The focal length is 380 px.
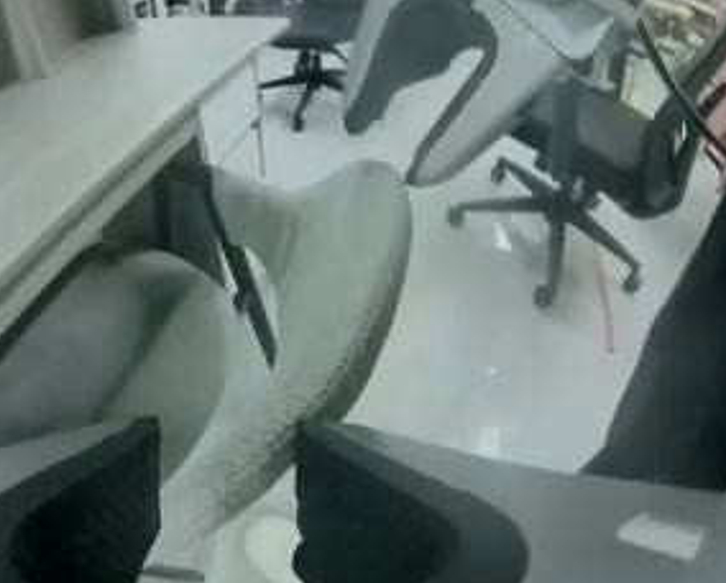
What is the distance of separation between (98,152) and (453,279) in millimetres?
1103

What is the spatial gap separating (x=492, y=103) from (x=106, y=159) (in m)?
0.345

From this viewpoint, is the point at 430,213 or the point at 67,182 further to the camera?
the point at 430,213

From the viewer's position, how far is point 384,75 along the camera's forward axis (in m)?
0.212

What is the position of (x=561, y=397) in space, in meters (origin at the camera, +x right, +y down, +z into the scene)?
(0.545, 0.288, 1.078)

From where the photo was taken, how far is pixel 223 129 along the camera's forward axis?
0.576 m

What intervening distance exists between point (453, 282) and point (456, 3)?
1105mm

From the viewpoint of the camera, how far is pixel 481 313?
120.5cm

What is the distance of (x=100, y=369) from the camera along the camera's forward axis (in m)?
0.448

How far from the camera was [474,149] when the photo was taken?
0.617ft

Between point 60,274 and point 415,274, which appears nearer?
point 60,274

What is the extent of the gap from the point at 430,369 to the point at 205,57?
0.913m

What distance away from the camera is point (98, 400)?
42.5cm

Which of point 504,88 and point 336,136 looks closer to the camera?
point 504,88

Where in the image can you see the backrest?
[313,295]

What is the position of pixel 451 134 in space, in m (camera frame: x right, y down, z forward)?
(0.046, -0.075, 0.188)

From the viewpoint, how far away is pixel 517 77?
6.72 inches

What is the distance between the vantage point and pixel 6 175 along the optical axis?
279 millimetres
